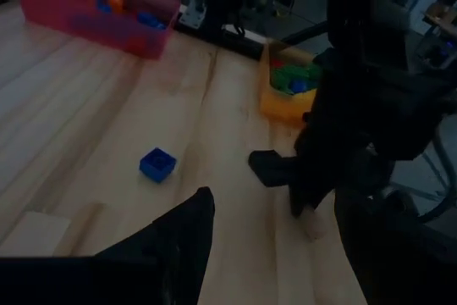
hand right of the small blue studded brick at [157, 163]? True or false? Answer: true
Is the wooden block at [33, 240] right or left of the gripper's fingertips from this viewpoint? Answer: left
To get to the wooden block at [33, 240], what vertical direction in the photo does the small blue studded brick at [157, 163] need to move in? Answer: down
